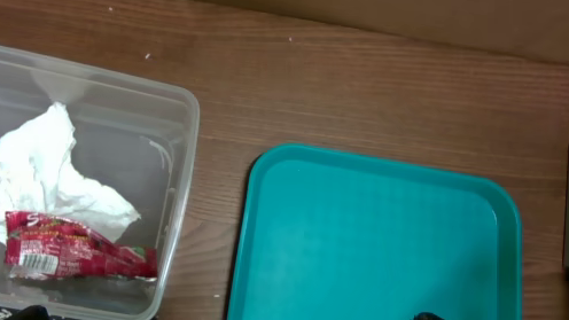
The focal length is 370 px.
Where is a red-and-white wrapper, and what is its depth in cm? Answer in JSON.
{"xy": [55, 249], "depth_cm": 32.7}
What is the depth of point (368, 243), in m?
0.393
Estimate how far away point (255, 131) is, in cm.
40.4
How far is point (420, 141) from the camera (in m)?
0.425
